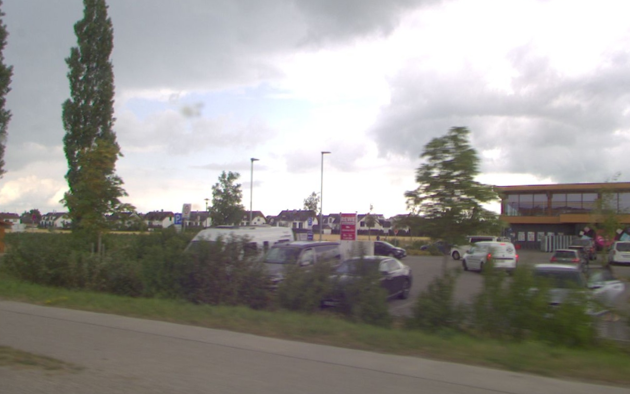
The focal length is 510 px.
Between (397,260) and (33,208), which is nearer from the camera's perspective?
(33,208)

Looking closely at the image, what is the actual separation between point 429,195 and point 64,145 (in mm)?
29345

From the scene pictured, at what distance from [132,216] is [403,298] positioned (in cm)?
1066

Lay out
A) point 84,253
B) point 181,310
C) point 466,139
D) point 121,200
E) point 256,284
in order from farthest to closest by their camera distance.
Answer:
point 121,200 → point 84,253 → point 256,284 → point 466,139 → point 181,310

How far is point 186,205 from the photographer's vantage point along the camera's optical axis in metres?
32.5

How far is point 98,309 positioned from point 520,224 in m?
66.5

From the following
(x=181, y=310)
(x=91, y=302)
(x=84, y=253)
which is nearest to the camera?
(x=181, y=310)

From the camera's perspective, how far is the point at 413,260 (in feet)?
131

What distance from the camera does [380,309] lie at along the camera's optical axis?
11.3 meters

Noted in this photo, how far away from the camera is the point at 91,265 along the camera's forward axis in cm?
1631

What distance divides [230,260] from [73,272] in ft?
20.8

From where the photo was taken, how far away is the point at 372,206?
6994 centimetres

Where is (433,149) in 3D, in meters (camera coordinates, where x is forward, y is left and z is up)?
(12.14, -2.81, 1.07)

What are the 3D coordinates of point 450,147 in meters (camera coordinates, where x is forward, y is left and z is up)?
(12.53, -3.31, 1.15)

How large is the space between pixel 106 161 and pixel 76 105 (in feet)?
58.7

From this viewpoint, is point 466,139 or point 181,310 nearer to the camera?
point 181,310

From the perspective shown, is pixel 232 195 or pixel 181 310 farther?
pixel 232 195

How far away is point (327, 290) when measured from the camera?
1234cm

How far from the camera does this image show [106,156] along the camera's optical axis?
19.3m

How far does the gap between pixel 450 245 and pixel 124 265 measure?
10.3 meters

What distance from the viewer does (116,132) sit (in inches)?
1401

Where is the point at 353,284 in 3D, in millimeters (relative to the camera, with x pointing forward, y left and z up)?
(13342, -1017, -2221)

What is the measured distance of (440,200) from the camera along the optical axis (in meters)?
12.6
